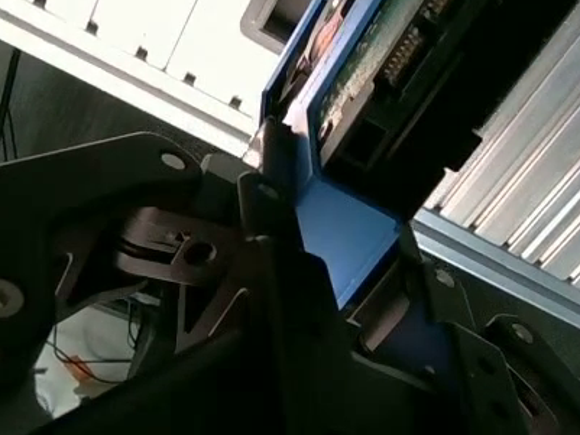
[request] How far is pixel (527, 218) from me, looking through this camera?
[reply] Around 50.8 centimetres.
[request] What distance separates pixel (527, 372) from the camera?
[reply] Around 11.1 centimetres.
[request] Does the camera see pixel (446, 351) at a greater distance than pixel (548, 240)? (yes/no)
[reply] No.
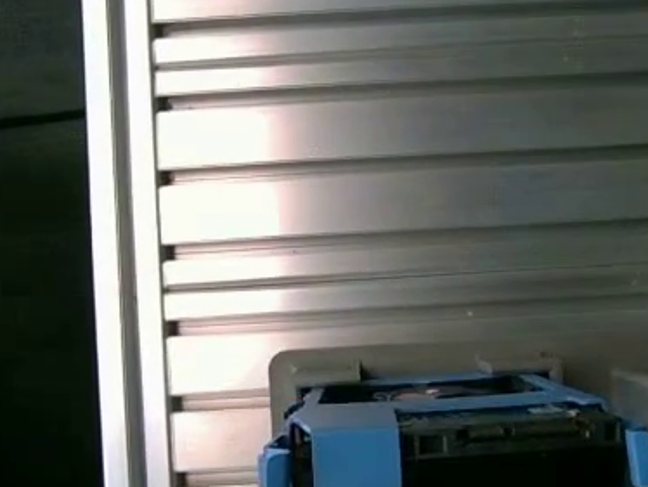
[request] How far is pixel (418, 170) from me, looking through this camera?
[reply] Around 35.9 centimetres.
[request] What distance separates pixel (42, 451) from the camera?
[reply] Around 114.9 centimetres.
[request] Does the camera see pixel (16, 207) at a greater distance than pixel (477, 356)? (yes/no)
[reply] Yes.
